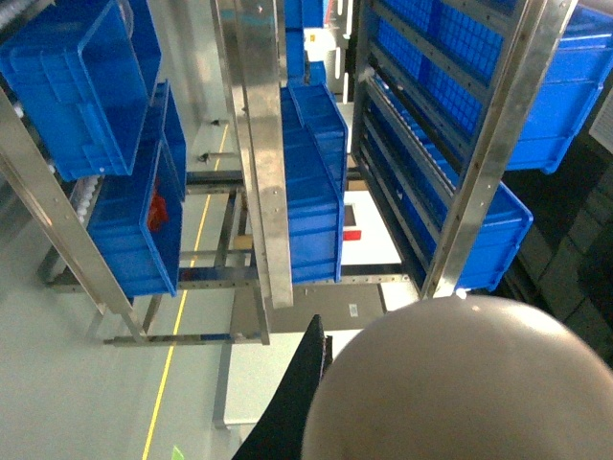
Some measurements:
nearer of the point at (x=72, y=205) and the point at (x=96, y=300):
The point at (x=72, y=205)
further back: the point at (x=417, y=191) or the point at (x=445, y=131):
The point at (x=417, y=191)
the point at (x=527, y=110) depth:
807 mm
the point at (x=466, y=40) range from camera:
979 mm
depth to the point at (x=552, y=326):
73 mm
